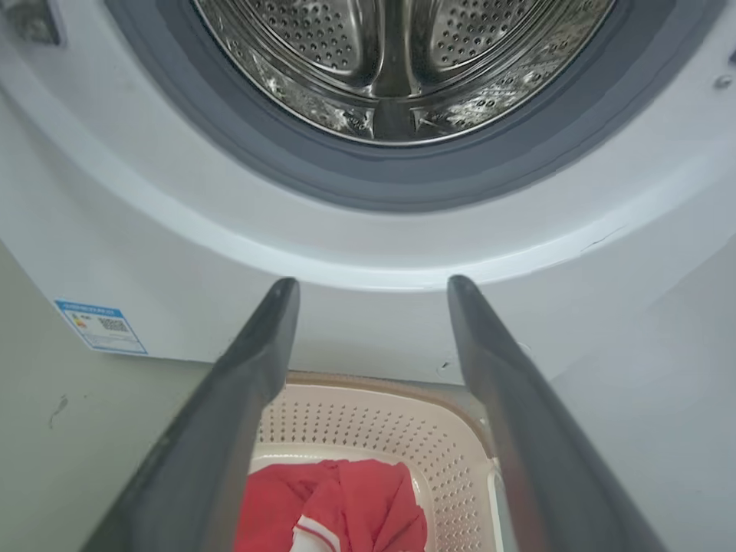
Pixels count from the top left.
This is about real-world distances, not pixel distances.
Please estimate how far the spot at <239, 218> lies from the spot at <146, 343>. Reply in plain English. I get 9.6 inches.
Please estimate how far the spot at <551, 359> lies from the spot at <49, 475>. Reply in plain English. I get 23.3 inches.
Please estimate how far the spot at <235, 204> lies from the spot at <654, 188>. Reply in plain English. I get 12.8 inches.
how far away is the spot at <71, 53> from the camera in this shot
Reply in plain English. 8.7 inches, roughly.
